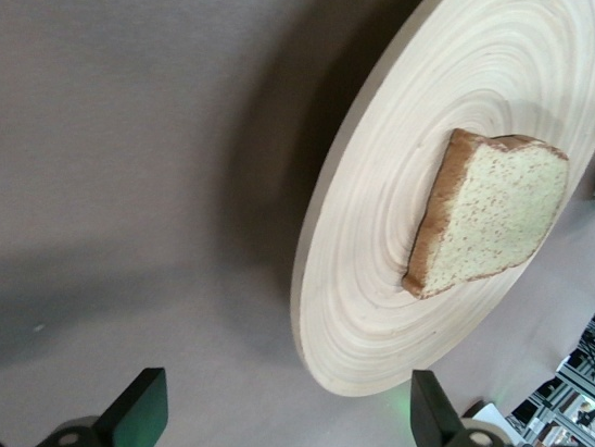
In this picture, how far from the camera is the plate at x=382, y=296, in inches? Write "can't see it" for anything that's not in the picture. The camera is 11.1 inches from the plate at x=382, y=296.
the surface at x=281, y=438 vs the surface at x=504, y=4, which is further away Looks like the surface at x=281, y=438.
